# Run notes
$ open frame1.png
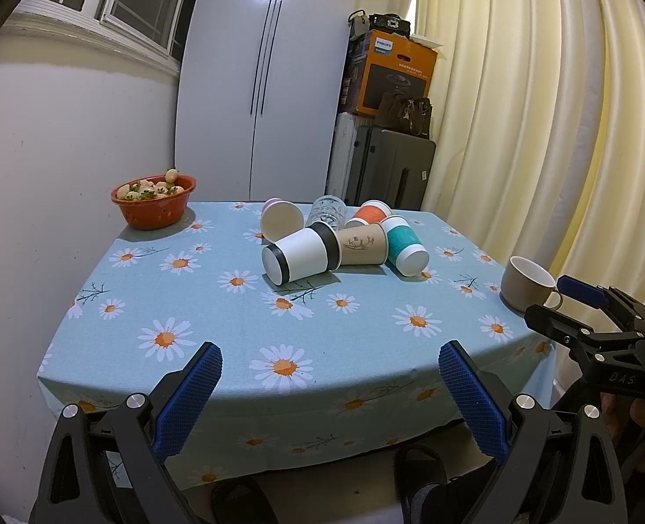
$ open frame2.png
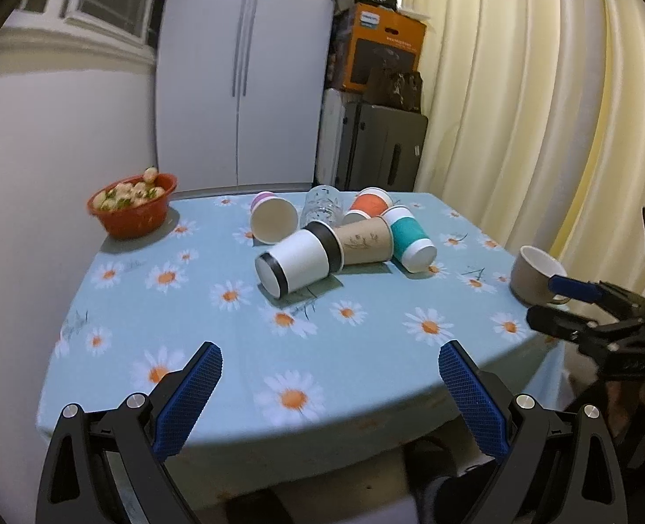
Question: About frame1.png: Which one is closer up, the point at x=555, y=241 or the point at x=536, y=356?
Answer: the point at x=536, y=356

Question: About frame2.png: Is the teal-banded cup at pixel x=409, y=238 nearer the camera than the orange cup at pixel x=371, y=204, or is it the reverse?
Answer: the teal-banded cup

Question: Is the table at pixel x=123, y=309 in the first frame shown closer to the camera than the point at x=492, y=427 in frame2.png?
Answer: no

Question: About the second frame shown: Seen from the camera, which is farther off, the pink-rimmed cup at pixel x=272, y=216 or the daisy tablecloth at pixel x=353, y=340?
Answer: the pink-rimmed cup

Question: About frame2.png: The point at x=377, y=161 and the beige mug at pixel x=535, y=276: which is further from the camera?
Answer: the point at x=377, y=161

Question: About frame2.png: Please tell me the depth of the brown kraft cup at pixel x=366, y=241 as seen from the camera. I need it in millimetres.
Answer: approx. 365 mm

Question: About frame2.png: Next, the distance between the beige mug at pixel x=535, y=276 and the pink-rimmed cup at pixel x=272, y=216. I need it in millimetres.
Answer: approx. 416 mm

